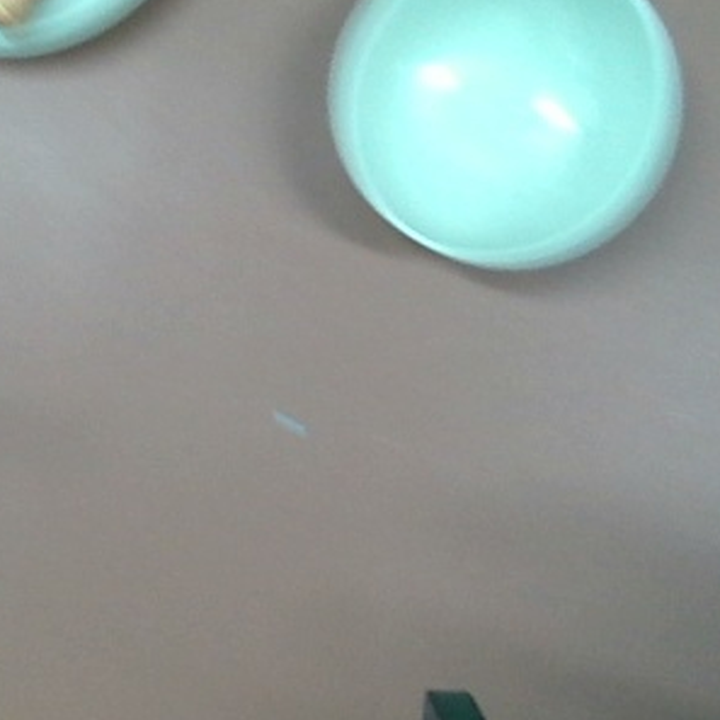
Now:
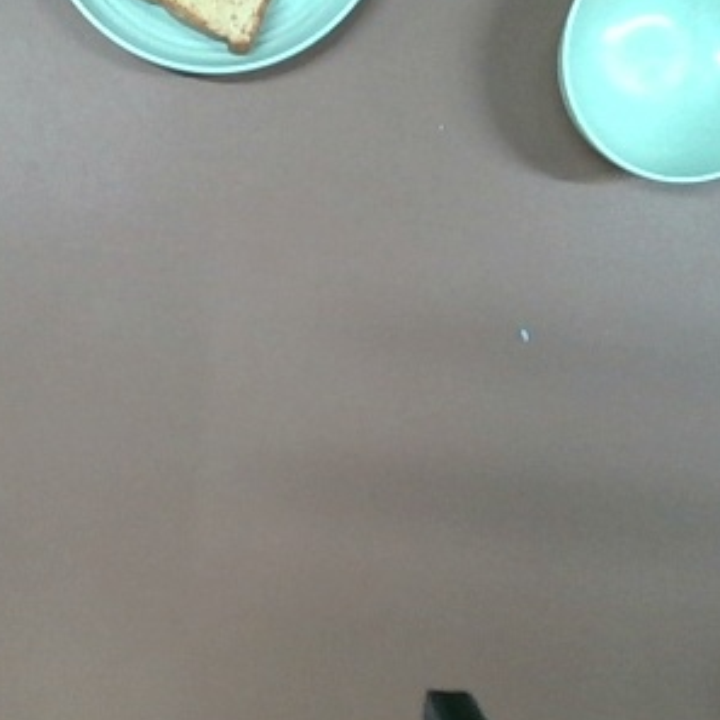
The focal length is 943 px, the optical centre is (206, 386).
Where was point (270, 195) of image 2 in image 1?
[21, 202]
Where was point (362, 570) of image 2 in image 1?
[57, 672]
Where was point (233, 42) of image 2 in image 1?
out of view
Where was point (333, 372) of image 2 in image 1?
[60, 423]
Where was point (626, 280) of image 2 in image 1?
[424, 381]
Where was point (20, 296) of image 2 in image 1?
out of view
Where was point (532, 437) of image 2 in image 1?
[283, 552]
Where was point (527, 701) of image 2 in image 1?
out of view
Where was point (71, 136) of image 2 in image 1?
out of view
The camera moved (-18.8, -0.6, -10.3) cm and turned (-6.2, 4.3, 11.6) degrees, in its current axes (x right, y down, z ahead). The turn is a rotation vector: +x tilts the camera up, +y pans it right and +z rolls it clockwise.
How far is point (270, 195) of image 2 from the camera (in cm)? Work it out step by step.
Same point in image 1: (21, 202)
Lens distortion: small
Without the rotation = (21, 202) rotated by (6.2, -4.3, -11.6) degrees = (-105, 140)
Disparity in x = -105 - 270 = -375 px
Pixels from centre = -105 - 206 = -311 px
Depth = (focal length * move right - pixels from centre * move ahead) / disparity = (943 * (-18.8) - (-311) * (-10.3)) / (-375) = (-17728.4 - 3203.3) / (-375) = -20931.7 / (-375) = 55.8 cm
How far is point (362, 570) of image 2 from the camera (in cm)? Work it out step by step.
Same point in image 1: (57, 672)
Lens distortion: small
Without the rotation = (57, 672) rotated by (6.2, -4.3, -11.6) degrees = (39, 598)
Disparity in x = 39 - 362 = -323 px
Pixels from centre = 39 - 206 = -167 px
Depth = (focal length * move right - pixels from centre * move ahead) / disparity = (943 * (-18.8) - (-167) * (-10.3)) / (-323) = (-17728.4 - 1720.1) / (-323) = -19448.5 / (-323) = 60.2 cm
